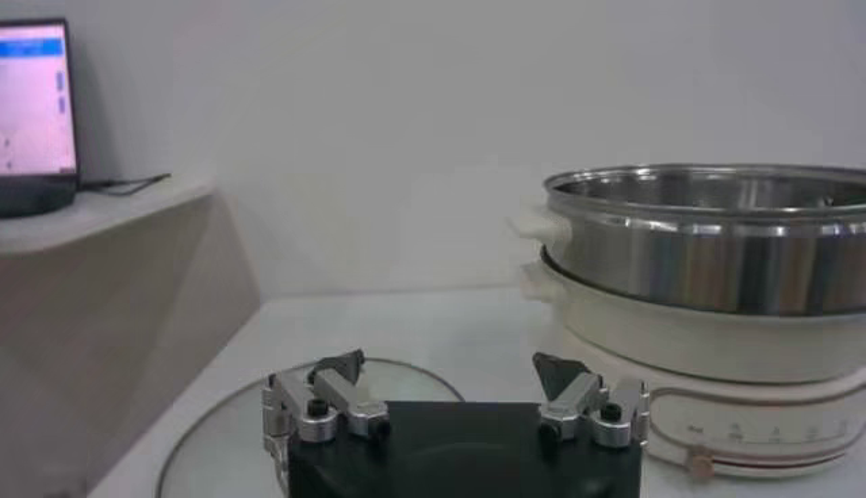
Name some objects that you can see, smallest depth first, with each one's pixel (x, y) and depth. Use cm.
- stainless steel steamer pot: [728, 238]; 29.6 cm
- white electric cooker: [690, 283]; 31.5 cm
- laptop: [39, 173]; 69.1 cm
- black cable: [103, 187]; 71.0 cm

